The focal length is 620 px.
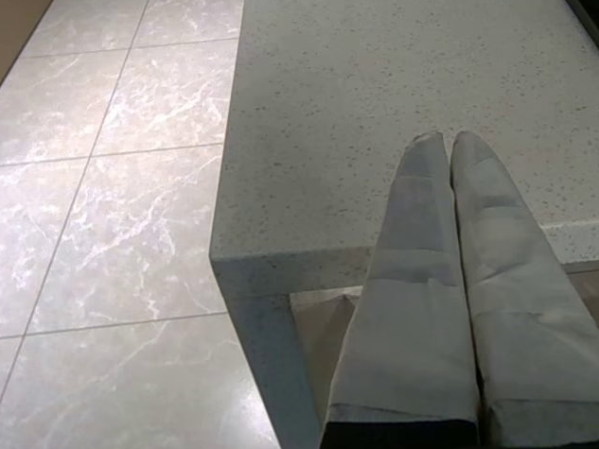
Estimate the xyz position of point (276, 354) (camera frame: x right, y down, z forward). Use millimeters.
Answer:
(-15, 92, 445)

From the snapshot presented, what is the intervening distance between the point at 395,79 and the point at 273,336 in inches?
8.54

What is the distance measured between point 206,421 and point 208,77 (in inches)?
48.15

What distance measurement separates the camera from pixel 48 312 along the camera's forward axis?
1460mm

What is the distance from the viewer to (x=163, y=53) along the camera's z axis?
223.3cm

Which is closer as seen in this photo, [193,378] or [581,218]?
[581,218]

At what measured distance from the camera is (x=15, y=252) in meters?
1.599

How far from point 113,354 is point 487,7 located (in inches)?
43.18

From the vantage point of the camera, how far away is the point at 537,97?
0.440 meters

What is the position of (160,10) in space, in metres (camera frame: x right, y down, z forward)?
(-0.547, -0.850, 2.484)

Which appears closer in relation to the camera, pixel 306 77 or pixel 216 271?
pixel 216 271

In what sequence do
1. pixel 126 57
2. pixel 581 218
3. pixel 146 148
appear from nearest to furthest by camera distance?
pixel 581 218, pixel 146 148, pixel 126 57

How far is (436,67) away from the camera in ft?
1.576

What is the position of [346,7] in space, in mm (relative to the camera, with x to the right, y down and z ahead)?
(44, -205, 566)

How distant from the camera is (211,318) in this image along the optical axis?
54.53 inches

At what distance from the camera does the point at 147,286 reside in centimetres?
146.9

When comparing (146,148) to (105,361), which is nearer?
(105,361)

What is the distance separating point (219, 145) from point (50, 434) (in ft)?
2.853

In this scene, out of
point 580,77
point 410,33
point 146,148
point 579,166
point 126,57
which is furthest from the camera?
point 126,57

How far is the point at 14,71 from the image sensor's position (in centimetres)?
224.2

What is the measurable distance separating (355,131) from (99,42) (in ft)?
7.029

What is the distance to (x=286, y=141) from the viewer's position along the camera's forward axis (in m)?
0.435

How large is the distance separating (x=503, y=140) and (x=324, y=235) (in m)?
0.149
